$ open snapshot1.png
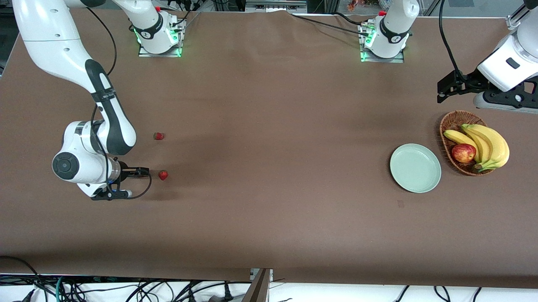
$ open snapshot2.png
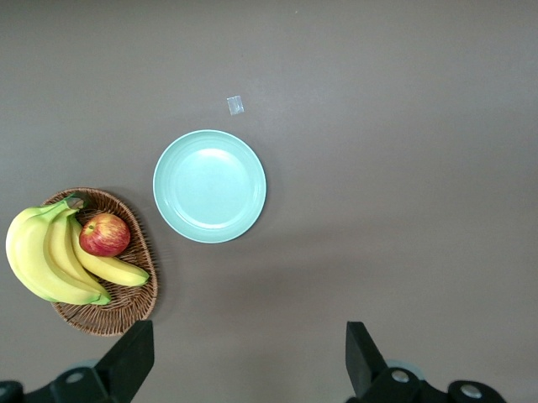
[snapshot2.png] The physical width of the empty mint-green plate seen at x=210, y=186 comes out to twenty centimetres.
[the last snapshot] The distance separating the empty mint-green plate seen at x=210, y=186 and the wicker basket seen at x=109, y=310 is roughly thirty-one centimetres.
